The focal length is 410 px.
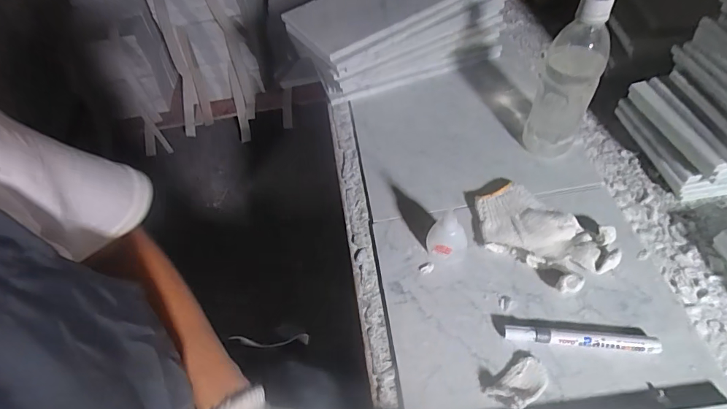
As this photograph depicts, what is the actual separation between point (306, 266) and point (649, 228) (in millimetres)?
1324

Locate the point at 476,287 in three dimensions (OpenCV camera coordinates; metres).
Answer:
(0.128, 0.094, 0.463)

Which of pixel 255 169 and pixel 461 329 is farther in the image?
pixel 255 169

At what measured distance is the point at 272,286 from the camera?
5.370 feet

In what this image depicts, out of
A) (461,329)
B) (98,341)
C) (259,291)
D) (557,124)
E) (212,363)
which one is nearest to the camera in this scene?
(98,341)

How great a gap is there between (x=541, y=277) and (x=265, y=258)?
1.349m

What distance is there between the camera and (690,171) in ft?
1.655

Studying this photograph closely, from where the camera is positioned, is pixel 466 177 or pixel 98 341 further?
pixel 466 177

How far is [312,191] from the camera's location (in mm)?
1727

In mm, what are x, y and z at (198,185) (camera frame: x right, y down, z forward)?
(-675, -79, 1673)

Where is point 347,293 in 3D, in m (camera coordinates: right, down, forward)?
(-0.067, 0.360, 1.640)

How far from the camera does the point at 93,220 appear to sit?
0.969 feet

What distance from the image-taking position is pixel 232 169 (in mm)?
1720

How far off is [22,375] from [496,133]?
0.578 m

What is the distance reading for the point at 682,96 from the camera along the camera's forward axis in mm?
503

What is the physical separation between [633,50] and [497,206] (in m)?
0.374

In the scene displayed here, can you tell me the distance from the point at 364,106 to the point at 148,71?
1319 mm

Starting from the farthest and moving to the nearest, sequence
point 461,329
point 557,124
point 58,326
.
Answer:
point 557,124, point 461,329, point 58,326

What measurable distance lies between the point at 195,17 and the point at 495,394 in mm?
1597

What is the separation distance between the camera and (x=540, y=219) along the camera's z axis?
48.8 centimetres

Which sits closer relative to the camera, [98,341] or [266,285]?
[98,341]

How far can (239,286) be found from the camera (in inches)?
63.96

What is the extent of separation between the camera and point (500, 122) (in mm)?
620
